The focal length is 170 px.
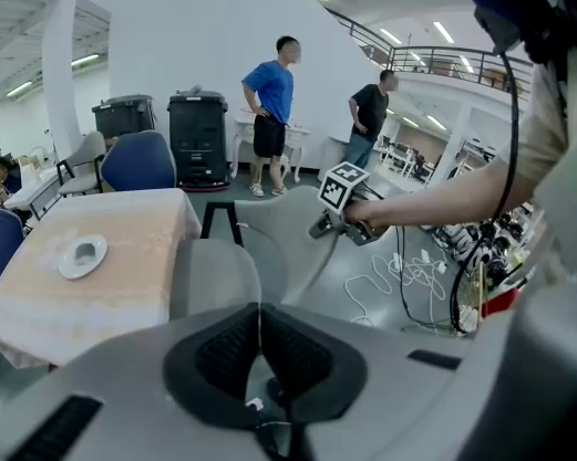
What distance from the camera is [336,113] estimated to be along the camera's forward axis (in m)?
2.299

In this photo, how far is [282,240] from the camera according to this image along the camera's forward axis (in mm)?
597

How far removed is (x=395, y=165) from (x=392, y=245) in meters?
5.398

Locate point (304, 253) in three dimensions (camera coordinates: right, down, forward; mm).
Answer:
(44, 65, 469)

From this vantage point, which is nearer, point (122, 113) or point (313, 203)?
point (313, 203)

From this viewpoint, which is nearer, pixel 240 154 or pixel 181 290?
pixel 181 290

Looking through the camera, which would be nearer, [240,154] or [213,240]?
[213,240]

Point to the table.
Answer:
[96, 282]

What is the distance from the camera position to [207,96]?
1.105 m

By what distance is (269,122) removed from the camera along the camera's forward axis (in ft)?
4.446

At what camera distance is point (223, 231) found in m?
0.740

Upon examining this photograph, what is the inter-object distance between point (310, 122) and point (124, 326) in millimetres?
2853

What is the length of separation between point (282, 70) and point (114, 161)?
4.805ft

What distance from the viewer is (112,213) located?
367mm

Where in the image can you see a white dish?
(83, 255)

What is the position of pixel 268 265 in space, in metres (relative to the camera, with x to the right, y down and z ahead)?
(-0.143, 0.262, 1.207)

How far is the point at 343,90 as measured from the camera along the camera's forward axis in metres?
2.086

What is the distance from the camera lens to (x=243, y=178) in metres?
2.126

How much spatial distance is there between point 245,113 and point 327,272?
2145 mm
